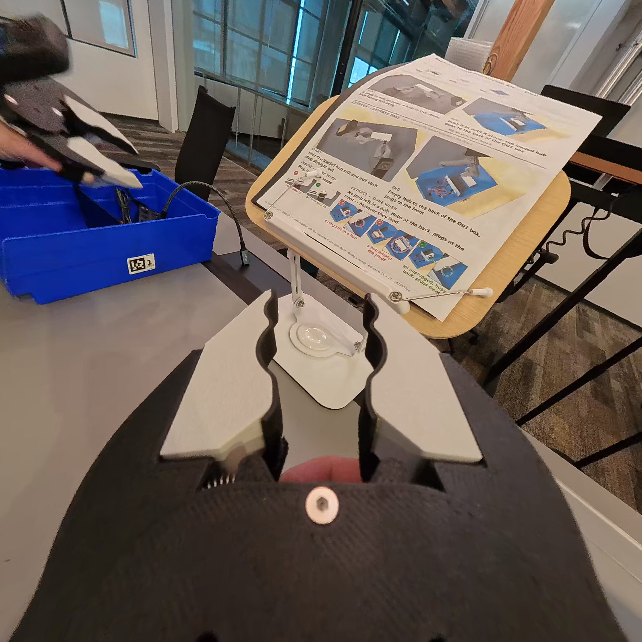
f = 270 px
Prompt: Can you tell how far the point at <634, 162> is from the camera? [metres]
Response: 0.948 metres

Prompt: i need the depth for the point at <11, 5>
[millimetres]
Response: 2874 millimetres

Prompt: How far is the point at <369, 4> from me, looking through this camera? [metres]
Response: 3.339 metres

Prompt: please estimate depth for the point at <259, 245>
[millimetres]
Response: 648 millimetres

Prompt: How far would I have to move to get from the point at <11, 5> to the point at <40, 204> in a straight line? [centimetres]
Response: 490.2 centimetres

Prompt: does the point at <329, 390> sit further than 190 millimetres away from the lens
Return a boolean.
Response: True

